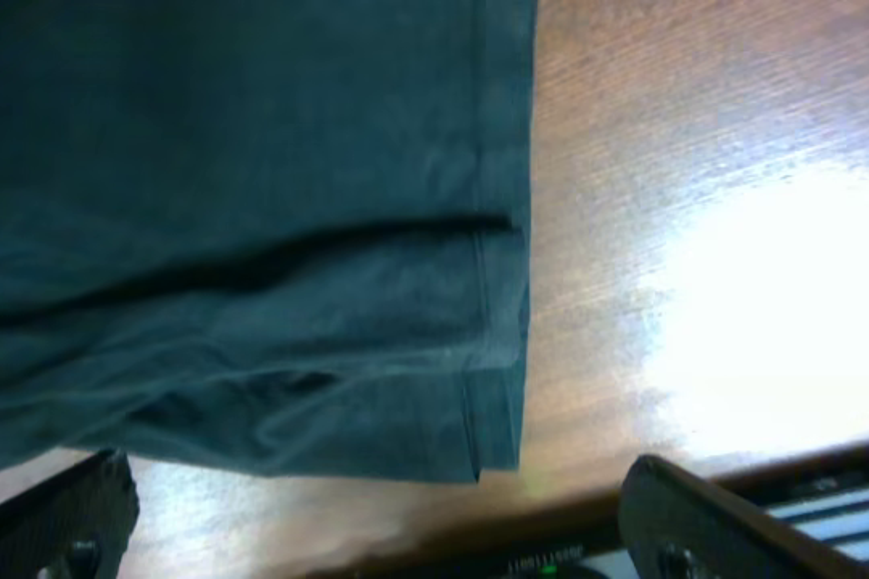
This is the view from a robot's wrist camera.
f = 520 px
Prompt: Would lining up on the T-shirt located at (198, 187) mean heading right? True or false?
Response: false

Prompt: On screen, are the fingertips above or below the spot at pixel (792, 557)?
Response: In the frame, the fingertips are above the spot at pixel (792, 557).

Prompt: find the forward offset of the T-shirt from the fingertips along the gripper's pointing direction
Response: 19.7 centimeters ahead.

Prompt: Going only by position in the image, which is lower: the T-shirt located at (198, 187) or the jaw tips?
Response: In the image, the jaw tips appear lower than the T-shirt located at (198, 187).

